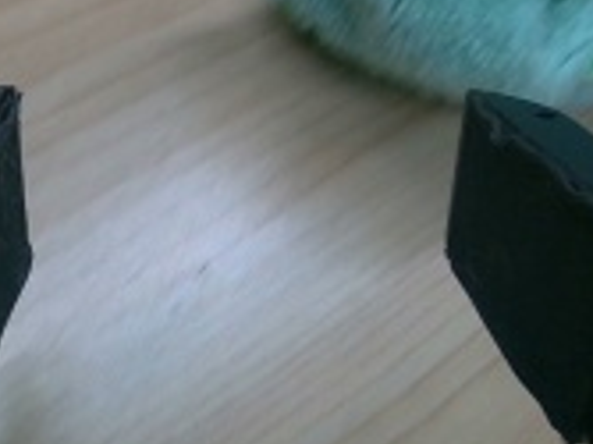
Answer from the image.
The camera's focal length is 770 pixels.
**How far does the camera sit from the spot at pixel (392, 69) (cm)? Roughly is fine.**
17 cm.

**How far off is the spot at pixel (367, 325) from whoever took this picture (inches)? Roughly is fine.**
6 in.

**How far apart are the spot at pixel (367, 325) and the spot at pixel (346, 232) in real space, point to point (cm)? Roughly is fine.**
2 cm.

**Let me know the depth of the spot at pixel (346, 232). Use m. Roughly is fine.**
0.16 m.

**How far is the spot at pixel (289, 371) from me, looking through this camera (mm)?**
145 mm.

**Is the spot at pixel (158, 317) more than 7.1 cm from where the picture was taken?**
Yep.

